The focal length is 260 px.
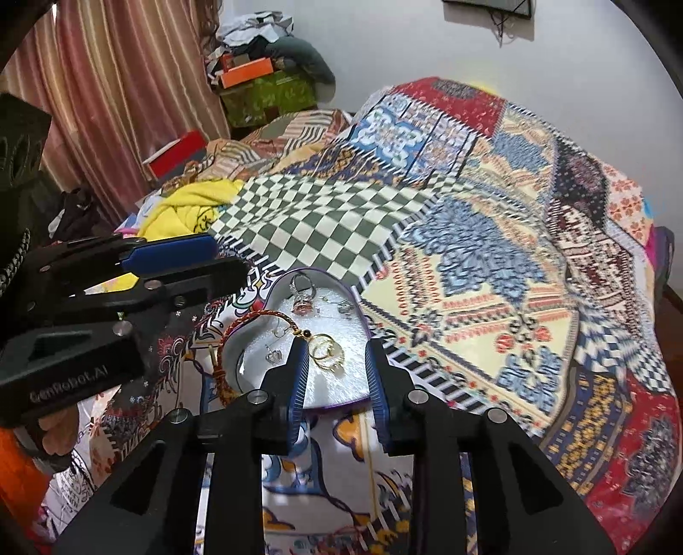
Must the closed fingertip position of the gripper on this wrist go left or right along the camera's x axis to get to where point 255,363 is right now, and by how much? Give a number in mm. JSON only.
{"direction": "left", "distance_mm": 51}

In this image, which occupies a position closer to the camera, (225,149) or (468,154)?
(468,154)

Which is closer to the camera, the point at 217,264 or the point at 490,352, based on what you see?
the point at 217,264

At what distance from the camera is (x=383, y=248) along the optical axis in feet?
0.67

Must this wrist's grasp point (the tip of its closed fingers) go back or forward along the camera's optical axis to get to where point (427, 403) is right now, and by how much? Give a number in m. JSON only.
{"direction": "back", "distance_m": 0.056}

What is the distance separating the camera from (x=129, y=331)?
0.211 feet

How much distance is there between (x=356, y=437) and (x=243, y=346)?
0.10 metres

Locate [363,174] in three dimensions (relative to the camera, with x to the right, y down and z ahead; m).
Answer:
(0.050, -0.176, 0.403)

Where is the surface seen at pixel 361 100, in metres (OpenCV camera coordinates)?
(0.168, -1.081, 1.290)

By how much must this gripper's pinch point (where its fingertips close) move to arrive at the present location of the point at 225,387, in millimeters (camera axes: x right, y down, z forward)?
(-63, 24, 5)

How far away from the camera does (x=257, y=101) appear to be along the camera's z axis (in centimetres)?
114.3

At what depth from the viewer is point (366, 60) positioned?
1046 millimetres

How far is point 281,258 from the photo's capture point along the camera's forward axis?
22.8 centimetres

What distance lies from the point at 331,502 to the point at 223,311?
0.17 metres

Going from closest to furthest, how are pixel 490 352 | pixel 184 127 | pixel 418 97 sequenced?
1. pixel 490 352
2. pixel 418 97
3. pixel 184 127

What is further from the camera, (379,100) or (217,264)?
(379,100)

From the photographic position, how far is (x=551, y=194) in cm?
32.7

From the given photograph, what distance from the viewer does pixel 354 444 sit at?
0.468 ft

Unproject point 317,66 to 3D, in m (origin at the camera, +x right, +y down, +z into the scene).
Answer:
(-0.086, -1.225, 1.125)

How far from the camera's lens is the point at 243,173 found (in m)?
0.67

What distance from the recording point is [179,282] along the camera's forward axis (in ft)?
0.32

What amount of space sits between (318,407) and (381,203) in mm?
179

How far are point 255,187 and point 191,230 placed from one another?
0.15 meters

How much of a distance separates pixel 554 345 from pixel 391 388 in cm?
15.4

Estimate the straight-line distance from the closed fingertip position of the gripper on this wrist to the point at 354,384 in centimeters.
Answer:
2.8

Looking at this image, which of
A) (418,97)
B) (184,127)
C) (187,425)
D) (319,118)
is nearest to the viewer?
(187,425)

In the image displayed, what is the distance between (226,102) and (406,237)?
5.479ft
